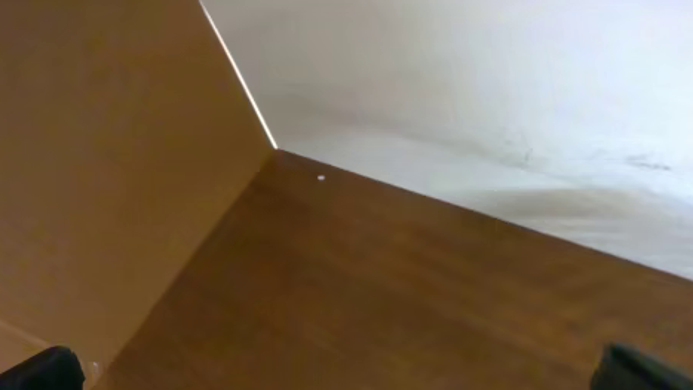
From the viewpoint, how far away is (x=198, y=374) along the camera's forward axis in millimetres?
611

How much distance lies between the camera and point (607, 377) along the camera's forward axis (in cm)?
8.9

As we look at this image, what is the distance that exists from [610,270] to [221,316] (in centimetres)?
49.9

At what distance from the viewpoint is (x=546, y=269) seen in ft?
1.921

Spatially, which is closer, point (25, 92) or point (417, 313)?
point (25, 92)

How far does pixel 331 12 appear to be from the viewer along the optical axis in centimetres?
50.7

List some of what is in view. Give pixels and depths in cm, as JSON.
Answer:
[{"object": "white wall", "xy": [548, 70], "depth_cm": 42.5}, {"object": "cardboard-brown panel", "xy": [30, 129], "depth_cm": 48.3}]

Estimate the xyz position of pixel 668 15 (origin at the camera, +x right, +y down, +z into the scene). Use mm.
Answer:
(230, -128, 338)

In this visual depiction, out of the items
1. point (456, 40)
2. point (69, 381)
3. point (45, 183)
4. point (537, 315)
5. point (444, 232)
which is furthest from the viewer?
point (444, 232)

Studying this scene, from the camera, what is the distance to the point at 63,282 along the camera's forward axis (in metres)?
0.562

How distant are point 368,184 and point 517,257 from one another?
241 mm

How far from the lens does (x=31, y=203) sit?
0.506 metres

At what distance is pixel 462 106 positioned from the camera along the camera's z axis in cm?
51.6

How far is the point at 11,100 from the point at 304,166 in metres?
0.411

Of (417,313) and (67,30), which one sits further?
(417,313)

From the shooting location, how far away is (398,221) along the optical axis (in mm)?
678

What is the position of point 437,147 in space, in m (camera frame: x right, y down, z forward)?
(0.112, -0.058, 0.594)

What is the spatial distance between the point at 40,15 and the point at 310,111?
0.328 metres
